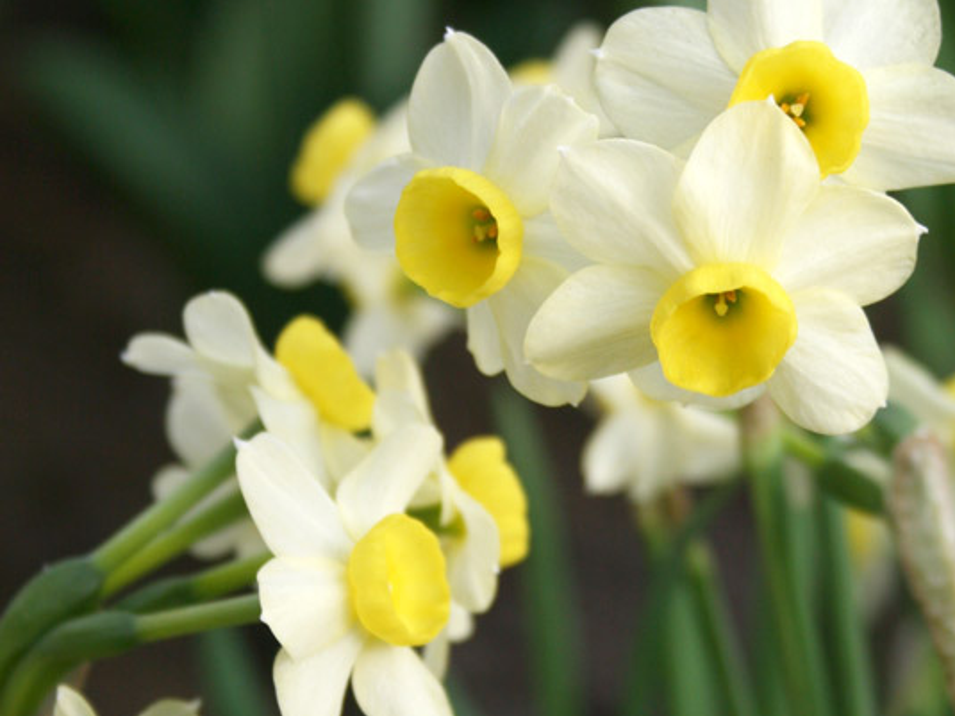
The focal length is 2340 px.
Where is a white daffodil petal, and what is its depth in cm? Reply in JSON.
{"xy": [745, 186], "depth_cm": 22.5}
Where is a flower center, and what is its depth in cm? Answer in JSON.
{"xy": [723, 329], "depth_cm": 23.2}
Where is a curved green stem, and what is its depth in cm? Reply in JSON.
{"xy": [165, 511], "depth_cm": 25.8}
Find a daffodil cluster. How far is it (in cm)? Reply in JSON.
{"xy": [689, 188], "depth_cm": 22.5}
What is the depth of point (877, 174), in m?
0.241
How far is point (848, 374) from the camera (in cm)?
23.0
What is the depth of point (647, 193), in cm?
22.8
